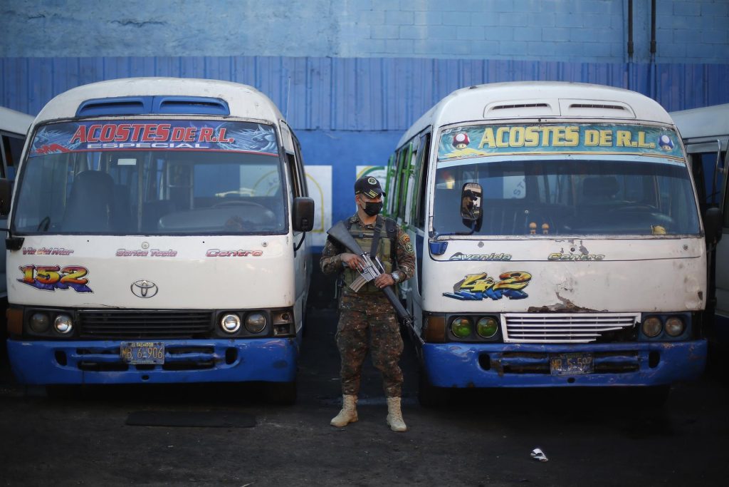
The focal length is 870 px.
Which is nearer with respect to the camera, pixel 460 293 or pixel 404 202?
pixel 460 293

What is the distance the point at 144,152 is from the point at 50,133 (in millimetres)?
781

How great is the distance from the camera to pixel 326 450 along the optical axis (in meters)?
5.80

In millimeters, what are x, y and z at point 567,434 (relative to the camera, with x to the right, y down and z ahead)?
(1463, 1373, 6285)

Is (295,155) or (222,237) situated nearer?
(222,237)

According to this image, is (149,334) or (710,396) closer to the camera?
(149,334)

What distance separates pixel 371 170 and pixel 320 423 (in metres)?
7.98

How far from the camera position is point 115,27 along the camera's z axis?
549 inches

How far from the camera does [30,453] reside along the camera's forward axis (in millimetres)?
5617

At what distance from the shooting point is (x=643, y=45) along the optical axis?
1448cm

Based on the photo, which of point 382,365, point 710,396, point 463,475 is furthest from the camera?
point 710,396

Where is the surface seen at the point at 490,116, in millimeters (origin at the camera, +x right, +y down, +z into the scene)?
(955, -963, 6641)

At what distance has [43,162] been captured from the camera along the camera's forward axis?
667 cm

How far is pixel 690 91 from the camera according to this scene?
47.0 ft

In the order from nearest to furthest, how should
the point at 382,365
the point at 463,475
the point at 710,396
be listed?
the point at 463,475 < the point at 382,365 < the point at 710,396

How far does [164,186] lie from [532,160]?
2.74 metres

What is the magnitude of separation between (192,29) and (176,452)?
9708mm

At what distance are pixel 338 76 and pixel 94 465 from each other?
9.46m

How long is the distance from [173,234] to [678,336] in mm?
3761

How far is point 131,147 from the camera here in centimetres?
662

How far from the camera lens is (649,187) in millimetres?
6512

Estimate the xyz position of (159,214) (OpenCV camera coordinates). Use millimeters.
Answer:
(-1534, -213, 6523)

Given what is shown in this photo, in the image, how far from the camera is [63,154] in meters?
6.66
